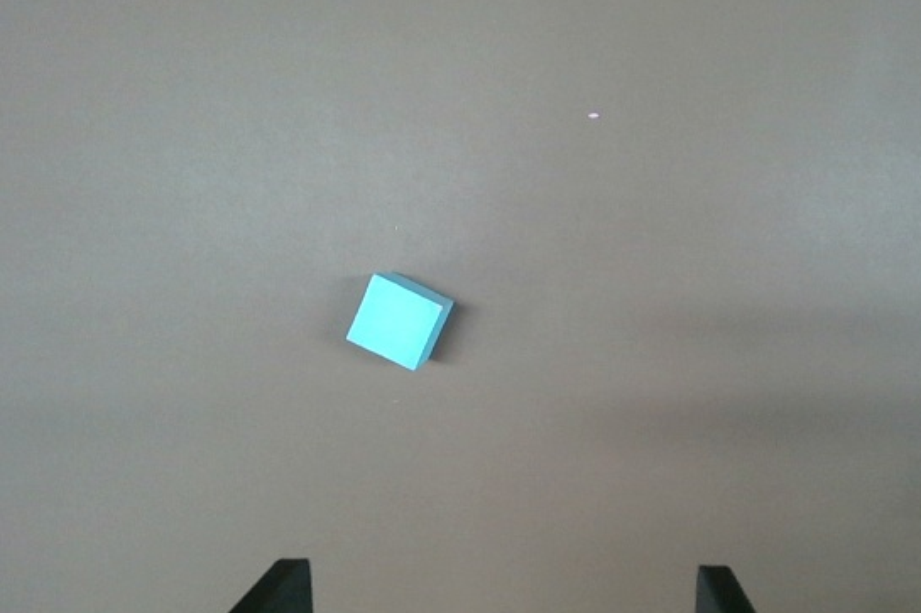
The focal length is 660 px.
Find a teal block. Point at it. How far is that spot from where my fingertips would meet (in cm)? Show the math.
Where the fingertips would meet: pixel (504, 599), depth ≈ 16.4 cm
Teal block: pixel (399, 320), depth ≈ 53.2 cm
Ahead = object depth - fingertip depth = 53.2 - 16.4 = 36.8 cm
Right of the fingertips ≈ -10.8 cm
Down from the fingertips ≈ -8.8 cm
Distance = √(ahead² + right² + down²) = √(36.8² + (-10.8)² + (-8.8)²) = 39.3 cm
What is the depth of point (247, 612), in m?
0.12
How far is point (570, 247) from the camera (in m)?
0.58
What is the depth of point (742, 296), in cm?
58.5
